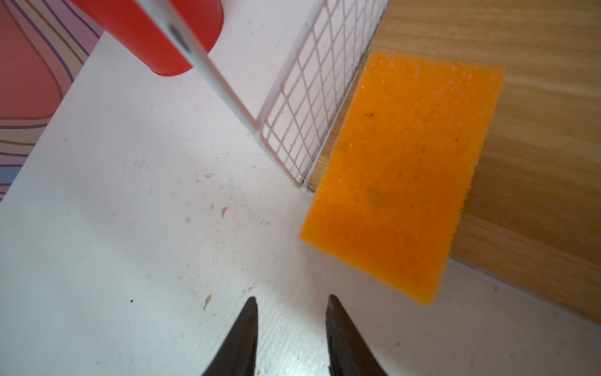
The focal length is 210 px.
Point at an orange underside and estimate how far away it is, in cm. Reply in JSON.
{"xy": [382, 220], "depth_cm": 10.7}
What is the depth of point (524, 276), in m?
0.100
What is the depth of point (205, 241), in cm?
17.0
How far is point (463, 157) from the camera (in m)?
0.102
